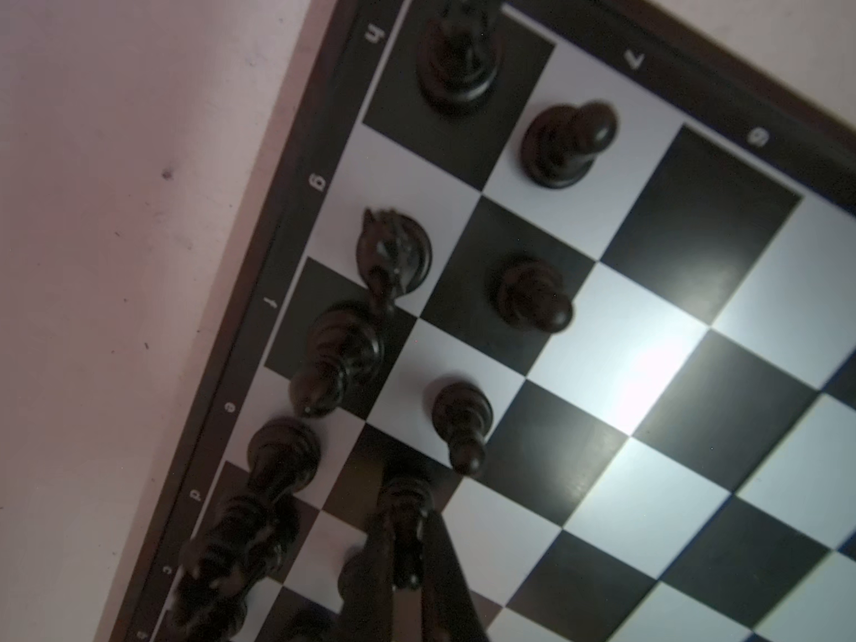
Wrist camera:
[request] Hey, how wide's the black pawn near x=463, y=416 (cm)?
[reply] 1.4 centimetres
